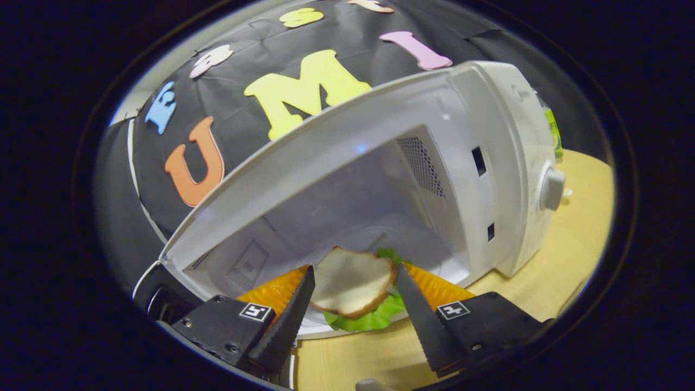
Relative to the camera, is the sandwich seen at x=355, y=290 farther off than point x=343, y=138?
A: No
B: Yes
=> B: Yes
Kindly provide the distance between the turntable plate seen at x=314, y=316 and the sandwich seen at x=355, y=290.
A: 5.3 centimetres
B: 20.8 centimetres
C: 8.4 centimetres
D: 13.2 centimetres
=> C: 8.4 centimetres
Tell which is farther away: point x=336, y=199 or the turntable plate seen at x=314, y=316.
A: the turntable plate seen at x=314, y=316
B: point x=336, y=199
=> B: point x=336, y=199
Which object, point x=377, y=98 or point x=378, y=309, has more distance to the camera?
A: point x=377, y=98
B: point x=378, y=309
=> B: point x=378, y=309
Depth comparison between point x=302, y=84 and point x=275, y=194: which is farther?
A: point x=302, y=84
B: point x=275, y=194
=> A: point x=302, y=84
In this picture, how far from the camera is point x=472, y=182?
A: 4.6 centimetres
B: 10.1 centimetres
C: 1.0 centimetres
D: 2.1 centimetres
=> B: 10.1 centimetres
